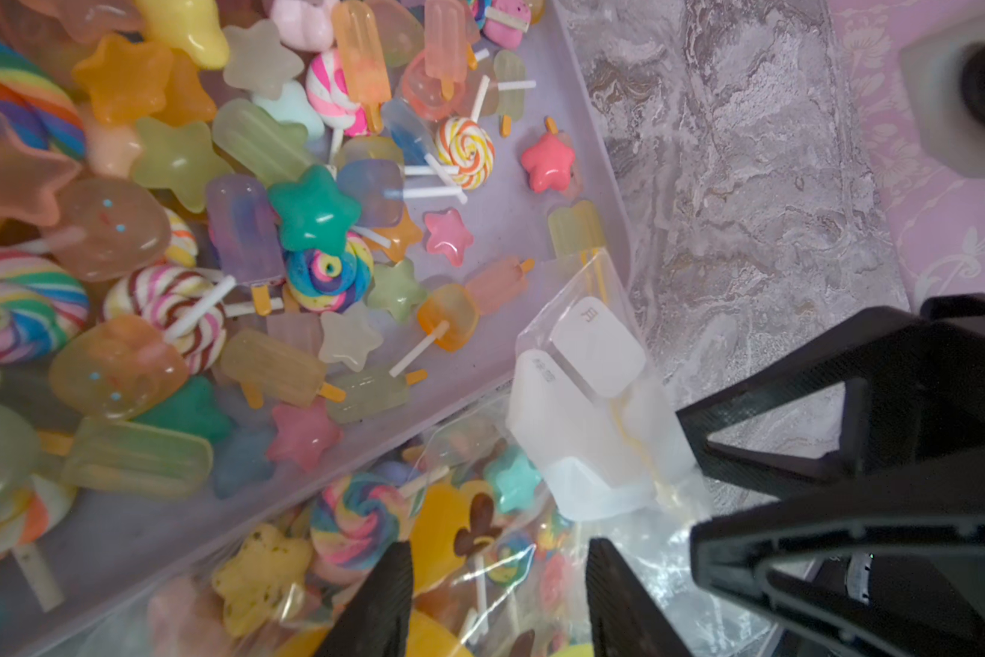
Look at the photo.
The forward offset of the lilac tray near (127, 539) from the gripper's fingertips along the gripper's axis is 0.009 m.
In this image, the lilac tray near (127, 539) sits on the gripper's left.
